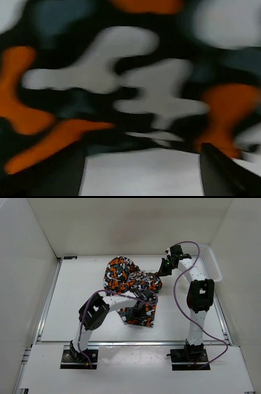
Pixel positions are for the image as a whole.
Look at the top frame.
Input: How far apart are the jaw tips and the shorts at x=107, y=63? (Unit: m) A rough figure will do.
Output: 0.05 meters
